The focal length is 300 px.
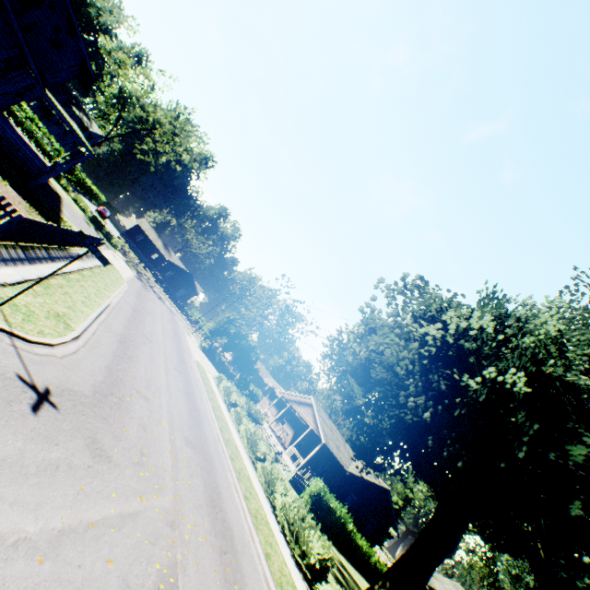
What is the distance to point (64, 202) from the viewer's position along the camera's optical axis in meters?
27.4

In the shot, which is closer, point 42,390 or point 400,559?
point 42,390

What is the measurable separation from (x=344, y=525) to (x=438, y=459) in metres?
16.3

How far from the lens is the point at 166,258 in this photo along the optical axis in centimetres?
6712

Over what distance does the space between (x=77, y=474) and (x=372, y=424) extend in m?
18.4

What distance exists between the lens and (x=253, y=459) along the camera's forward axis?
18047 mm

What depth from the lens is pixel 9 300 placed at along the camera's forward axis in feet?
22.2

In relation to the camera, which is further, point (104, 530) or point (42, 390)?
point (42, 390)

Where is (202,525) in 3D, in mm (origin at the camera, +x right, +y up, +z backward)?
(-2487, -6174, -7918)

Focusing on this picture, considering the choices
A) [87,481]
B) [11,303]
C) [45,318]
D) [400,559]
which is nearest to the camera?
[87,481]

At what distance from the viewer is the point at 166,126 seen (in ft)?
159

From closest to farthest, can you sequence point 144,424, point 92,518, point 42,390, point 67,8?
1. point 92,518
2. point 42,390
3. point 144,424
4. point 67,8

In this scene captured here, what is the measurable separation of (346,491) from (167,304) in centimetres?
3359

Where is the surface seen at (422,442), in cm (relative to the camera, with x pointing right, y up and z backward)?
(632, -732, -1459)

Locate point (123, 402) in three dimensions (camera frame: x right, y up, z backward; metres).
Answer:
(-5.21, -3.25, -8.94)

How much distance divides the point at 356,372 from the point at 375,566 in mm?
19836

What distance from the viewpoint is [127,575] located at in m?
4.75

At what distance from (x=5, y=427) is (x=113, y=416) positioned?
3.36 metres

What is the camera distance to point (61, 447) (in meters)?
5.45

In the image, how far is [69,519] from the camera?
14.9ft

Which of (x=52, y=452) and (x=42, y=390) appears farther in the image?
(x=42, y=390)

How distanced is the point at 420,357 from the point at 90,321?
14078 mm

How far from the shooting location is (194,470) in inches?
392
